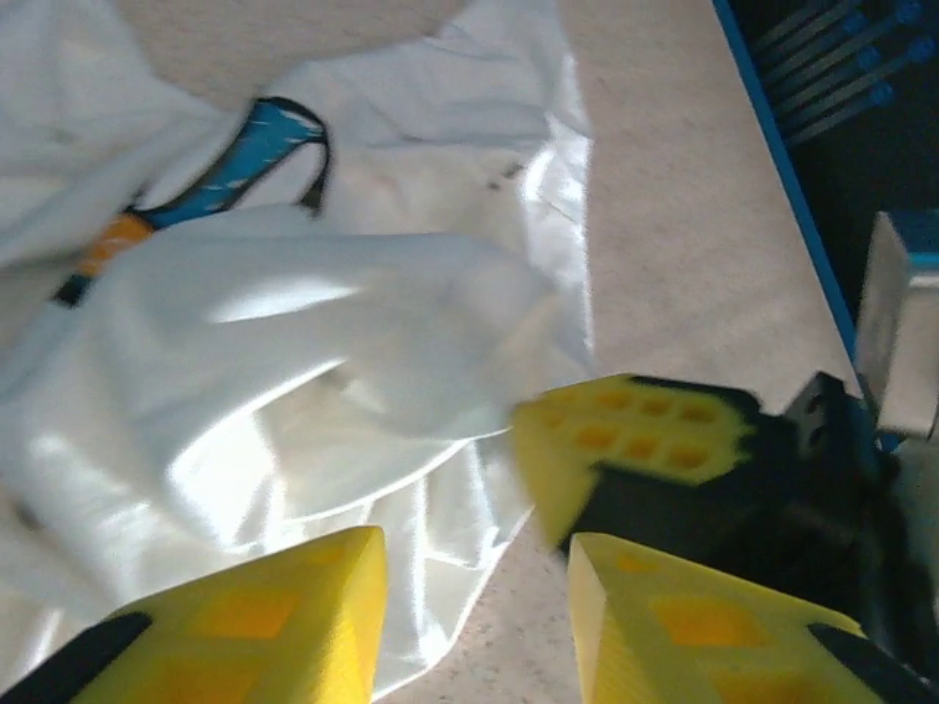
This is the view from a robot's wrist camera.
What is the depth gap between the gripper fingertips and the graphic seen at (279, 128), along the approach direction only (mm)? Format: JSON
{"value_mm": 249}
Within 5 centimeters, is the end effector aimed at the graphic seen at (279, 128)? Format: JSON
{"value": false}
